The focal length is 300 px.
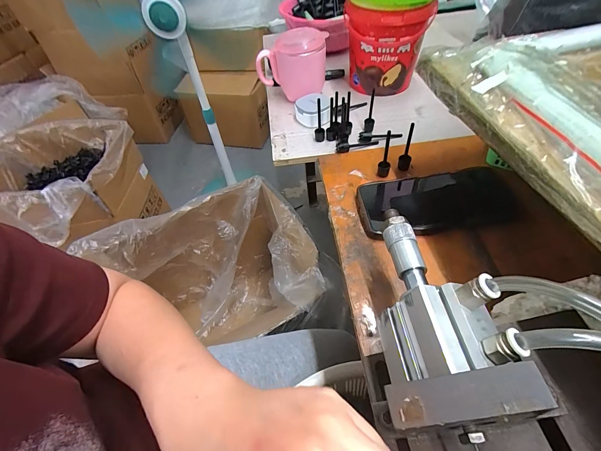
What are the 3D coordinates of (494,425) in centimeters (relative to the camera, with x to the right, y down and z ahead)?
(11.8, 12.1, 18.3)

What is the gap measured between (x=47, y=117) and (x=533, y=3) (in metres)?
1.616

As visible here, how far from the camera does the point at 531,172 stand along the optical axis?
0.632 feet

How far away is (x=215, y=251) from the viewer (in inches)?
34.76

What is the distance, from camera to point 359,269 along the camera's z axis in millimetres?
303

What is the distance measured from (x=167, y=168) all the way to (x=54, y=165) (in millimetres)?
564

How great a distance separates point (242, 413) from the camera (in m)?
0.144

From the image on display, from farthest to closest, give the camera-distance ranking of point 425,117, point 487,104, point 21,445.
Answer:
point 425,117
point 487,104
point 21,445

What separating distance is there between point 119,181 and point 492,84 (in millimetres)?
1185

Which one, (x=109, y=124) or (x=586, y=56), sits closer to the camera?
(x=586, y=56)

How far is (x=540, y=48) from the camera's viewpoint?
256mm

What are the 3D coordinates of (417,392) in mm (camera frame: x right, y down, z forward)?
(58, 83, 150)

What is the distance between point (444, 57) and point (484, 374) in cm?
27.5

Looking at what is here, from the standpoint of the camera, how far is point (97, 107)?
4.401 feet

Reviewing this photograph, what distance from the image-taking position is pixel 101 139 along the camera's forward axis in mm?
1110

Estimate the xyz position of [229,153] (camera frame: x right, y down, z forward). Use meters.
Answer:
(-0.395, -0.398, 1.671)

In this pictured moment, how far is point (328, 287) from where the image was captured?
597 mm

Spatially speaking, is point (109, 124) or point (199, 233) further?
point (109, 124)

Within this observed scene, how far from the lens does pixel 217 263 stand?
0.911 meters

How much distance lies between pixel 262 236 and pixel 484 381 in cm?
83.0

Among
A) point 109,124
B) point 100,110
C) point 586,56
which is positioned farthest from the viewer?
point 100,110

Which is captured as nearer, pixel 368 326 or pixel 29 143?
pixel 368 326

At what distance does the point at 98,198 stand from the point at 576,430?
108.1 cm
